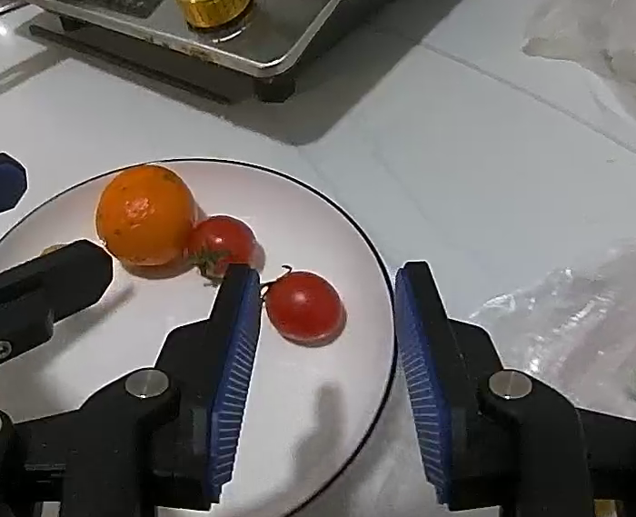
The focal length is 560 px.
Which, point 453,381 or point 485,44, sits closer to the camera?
point 453,381

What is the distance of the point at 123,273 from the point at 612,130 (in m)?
0.29

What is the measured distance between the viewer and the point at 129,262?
22.9 centimetres

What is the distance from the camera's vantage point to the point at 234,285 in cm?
11.5

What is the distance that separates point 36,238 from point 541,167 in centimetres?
26.1

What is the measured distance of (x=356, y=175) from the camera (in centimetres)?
29.2

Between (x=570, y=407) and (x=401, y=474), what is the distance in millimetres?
119

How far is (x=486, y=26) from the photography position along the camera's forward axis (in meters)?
0.39

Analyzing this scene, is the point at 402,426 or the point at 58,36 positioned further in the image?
the point at 58,36

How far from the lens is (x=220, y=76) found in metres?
0.35

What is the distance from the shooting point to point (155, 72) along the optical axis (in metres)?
0.36

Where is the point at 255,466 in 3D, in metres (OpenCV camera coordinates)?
(-0.021, 0.073, 0.186)

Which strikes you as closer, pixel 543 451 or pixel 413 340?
pixel 543 451

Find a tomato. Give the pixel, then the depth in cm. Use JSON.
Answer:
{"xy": [303, 308], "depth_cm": 20.6}

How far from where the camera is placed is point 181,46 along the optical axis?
0.900 ft

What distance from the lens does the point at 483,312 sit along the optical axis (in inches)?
9.01

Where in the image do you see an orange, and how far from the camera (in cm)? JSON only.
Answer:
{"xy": [144, 215], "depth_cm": 21.8}

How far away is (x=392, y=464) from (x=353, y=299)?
0.07 m

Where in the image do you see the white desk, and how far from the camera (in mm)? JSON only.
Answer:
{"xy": [478, 119], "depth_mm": 319}

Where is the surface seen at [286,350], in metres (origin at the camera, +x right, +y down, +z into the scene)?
(-0.012, 0.036, 0.218)
